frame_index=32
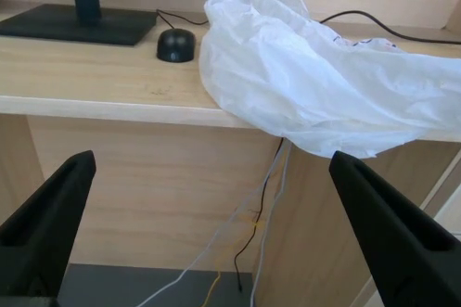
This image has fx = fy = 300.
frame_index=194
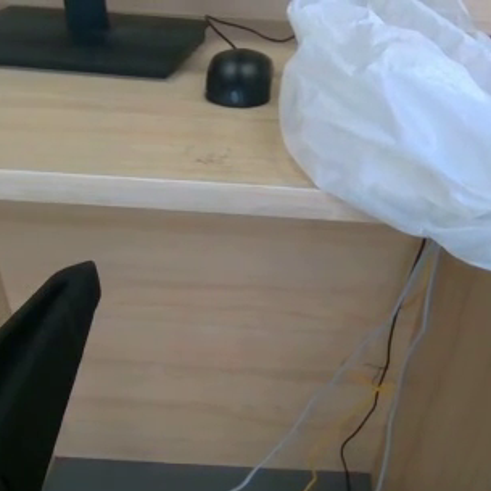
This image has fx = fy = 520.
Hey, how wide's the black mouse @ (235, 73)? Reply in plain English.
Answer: roughly 5.0 centimetres
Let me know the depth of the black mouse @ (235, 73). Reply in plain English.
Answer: The camera is 39.3 centimetres from the black mouse @ (235, 73).
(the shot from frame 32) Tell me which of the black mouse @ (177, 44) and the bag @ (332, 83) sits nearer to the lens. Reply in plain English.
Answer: That would be the bag.
